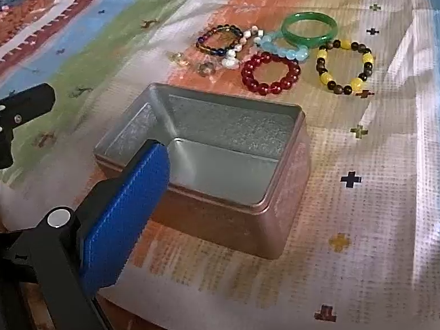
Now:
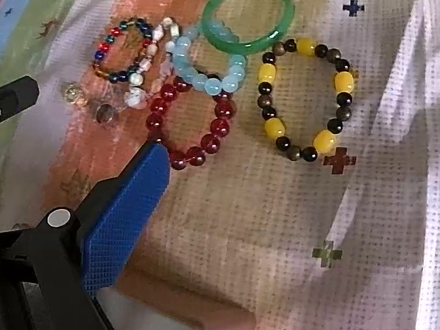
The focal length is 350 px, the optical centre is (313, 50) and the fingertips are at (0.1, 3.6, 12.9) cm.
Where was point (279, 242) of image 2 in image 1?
[329, 126]
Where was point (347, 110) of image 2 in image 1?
[369, 70]
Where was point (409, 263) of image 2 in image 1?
[408, 132]
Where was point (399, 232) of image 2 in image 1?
[401, 120]
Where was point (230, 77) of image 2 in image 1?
[299, 53]
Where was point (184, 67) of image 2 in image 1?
[271, 46]
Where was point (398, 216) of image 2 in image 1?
[400, 113]
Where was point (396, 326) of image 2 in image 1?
[404, 165]
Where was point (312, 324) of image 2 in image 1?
[350, 166]
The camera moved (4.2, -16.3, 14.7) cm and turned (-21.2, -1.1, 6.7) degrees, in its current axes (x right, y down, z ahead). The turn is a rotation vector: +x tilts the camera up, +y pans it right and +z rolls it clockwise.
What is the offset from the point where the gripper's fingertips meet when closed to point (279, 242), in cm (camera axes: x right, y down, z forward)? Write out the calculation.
In image 1: (329, 126)
Lens distortion: too large to triangulate
Depth ≈ 17.9 cm
Right of the camera ≈ -2.0 cm
Down from the camera ≈ 11.1 cm
Offset = (right, down, depth) - fingertips = (-2.0, 11.1, 17.9) - (0.1, 3.6, 12.9) = (-2.1, 7.5, 5.0) cm
Would closing now pinch that exact spot? no
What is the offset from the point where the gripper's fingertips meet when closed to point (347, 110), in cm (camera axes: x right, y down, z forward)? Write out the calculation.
In image 1: (369, 70)
Lens distortion: small
With the camera's turn undone = (369, 70) rotated by (21.2, 1.1, -6.7) degrees = (373, -71)
Parallax in y = -71 - 110 = -181 px
Pixels from centre = -71 - 50 = -121 px
Depth = (focal length × move down - pixels from centre × move ahead) / parallax = (350 × (-16.3) - (-121) × 14.7) / (-181) = (-5705 - (-1778.7)) / (-181) = -3926.3 / (-181) = 21.7 cm
Right of the camera = (x - centre x) × depth / focal length = (347 - 313) × 21.7 / 350 = 2.1 cm
Down from the camera = (y - centre y) × depth / focal length = (110 - 50) × 21.7 / 350 = 3.7 cm
Offset = (right, down, depth) - fingertips = (2.1, 3.7, 21.7) - (0.1, 3.6, 12.9) = (2.0, 0.1, 8.8) cm
Would closing now pinch that exact spot? no
